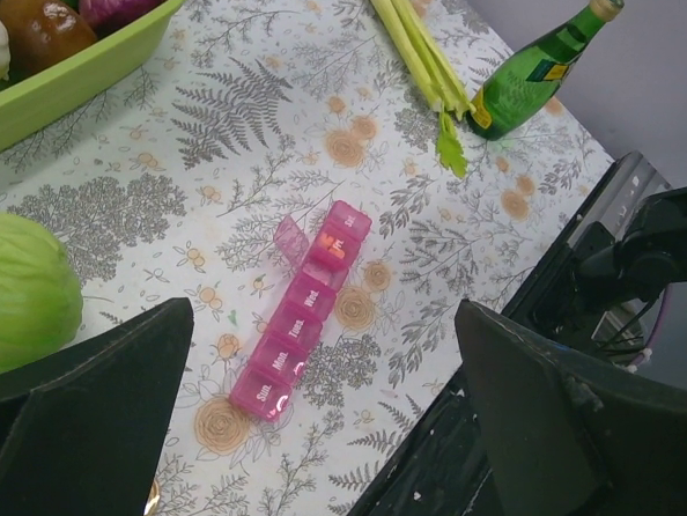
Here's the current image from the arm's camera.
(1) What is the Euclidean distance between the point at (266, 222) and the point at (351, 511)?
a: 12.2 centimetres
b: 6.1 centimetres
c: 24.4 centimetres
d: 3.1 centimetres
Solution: c: 24.4 centimetres
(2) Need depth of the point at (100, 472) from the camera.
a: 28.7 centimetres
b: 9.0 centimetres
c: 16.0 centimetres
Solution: b: 9.0 centimetres
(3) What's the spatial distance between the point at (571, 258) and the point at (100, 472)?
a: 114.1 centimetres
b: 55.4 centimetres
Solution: b: 55.4 centimetres
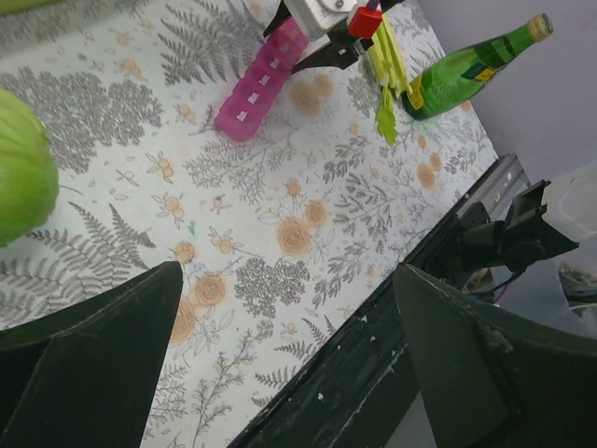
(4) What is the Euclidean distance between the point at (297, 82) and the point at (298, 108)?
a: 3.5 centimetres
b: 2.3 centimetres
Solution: a: 3.5 centimetres
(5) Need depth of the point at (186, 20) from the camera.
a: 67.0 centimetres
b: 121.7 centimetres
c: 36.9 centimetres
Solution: c: 36.9 centimetres
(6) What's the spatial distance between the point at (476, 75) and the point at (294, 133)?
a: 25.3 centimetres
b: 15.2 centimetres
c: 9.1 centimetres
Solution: a: 25.3 centimetres
